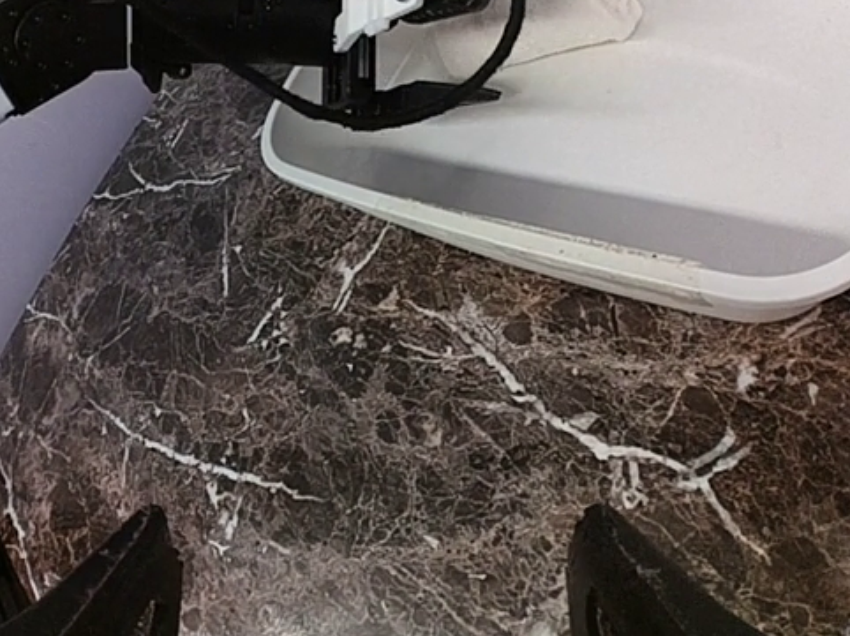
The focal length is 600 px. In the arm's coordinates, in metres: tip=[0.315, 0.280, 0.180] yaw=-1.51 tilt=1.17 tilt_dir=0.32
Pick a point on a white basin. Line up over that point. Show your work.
White basin: pixel (723, 164)
Where the gripper would land: (596, 578)
Offset right in the image ≈ 0.105 m
Offset up in the image ≈ 0.173 m
Image right, in the arm's axes = (cos(yaw), sin(yaw)) = (cos(-1.51), sin(-1.51)) = (0.061, -0.998)
Image up, in the arm's axes = (-sin(yaw), cos(yaw)) = (0.998, 0.061)
Move = offset right * image right + offset up * image up = 0.105 * (0.061, -0.998) + 0.173 * (0.998, 0.061) = (0.179, -0.094) m
New position = tip + move = (0.315, 0.280) + (0.179, -0.094) = (0.494, 0.186) m
Length of the move = sqrt(0.179^2 + (-0.094)^2) = 0.202 m
Lined up before the move (within 0.02 m)? 0.202 >= 0.02, so no
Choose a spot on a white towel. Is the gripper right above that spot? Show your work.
White towel: pixel (582, 6)
Where the gripper would land: (596, 578)
Offset right in the image ≈ 0.070 m (as if seen from straight overhead; perspective puts the point's pixel left of the landing spot)
Offset up in the image ≈ 0.316 m
Image right, in the arm's axes = (cos(yaw), sin(yaw)) = (cos(-1.51), sin(-1.51)) = (0.061, -0.998)
Image up, in the arm's axes = (-sin(yaw), cos(yaw)) = (0.998, 0.061)
Move = offset right * image right + offset up * image up = 0.070 * (0.061, -0.998) + 0.316 * (0.998, 0.061) = (0.320, -0.051) m
New position = tip + move = (0.315, 0.280) + (0.320, -0.051) = (0.635, 0.229) m
Length of the move = sqrt(0.320^2 + (-0.051)^2) = 0.324 m
Lined up (within 0.02 m)? 0.324 >= 0.02, so no
